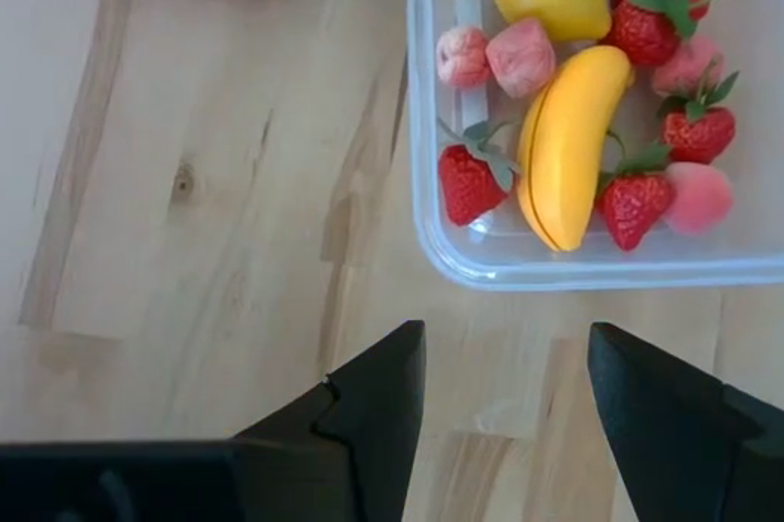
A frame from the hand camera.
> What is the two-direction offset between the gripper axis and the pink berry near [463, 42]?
1.1 cm left / 7.1 cm up.
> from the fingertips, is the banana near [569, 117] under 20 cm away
Yes.
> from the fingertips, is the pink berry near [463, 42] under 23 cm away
Yes.
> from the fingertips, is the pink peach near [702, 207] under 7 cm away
No.
